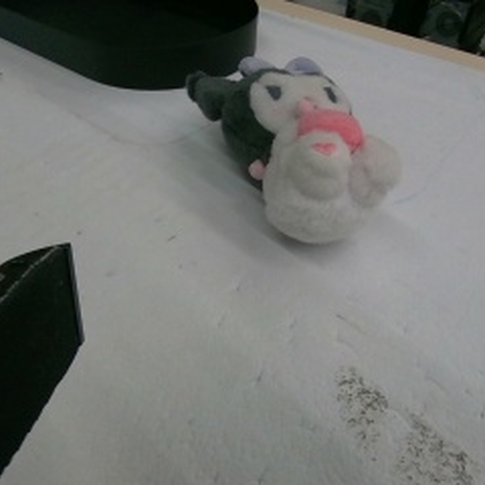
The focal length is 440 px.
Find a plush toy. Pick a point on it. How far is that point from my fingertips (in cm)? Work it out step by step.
Where the fingertips would meet: pixel (274, 276), depth ≈ 11.2 cm
Plush toy: pixel (324, 168), depth ≈ 16.2 cm
Forward = object depth - fingertip depth = 16.2 - 11.2 = 5.0 cm
Right of the fingertips ≈ 2.3 cm
Down from the fingertips ≈ -3.6 cm
Straight-line distance = √(forward² + right² + down²) = √(5.0² + 2.3² + (-3.6)²) = 6.6 cm
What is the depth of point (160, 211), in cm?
21.7
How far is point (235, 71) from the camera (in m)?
0.324
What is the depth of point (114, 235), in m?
0.205
